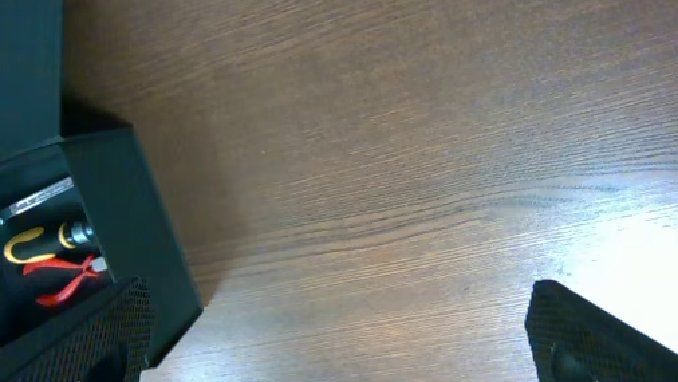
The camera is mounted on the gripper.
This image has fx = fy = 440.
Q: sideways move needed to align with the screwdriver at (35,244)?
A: left by 10.8 in
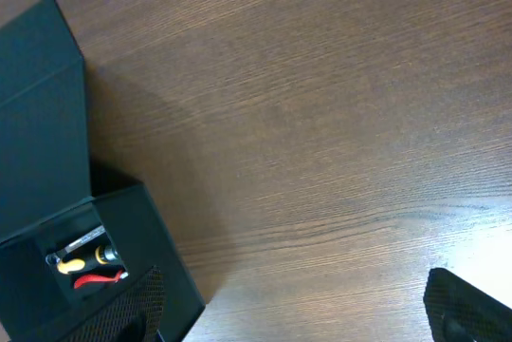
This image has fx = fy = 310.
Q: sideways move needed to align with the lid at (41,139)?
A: left by 10.9 in
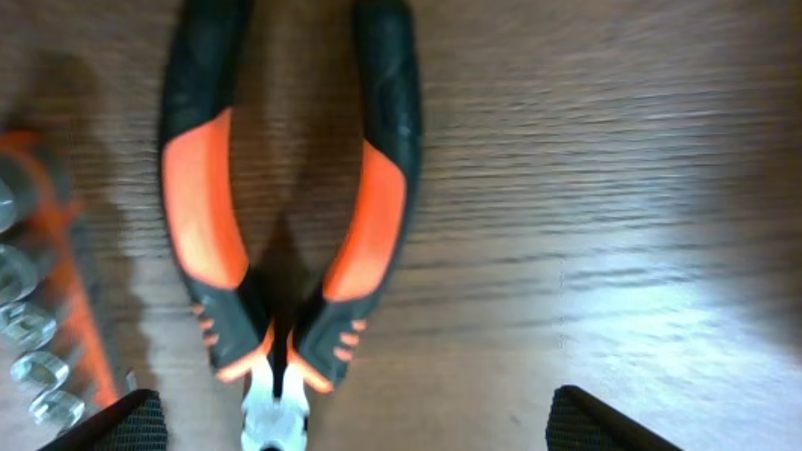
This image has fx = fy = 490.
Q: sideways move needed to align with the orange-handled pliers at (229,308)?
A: left by 1.1 in
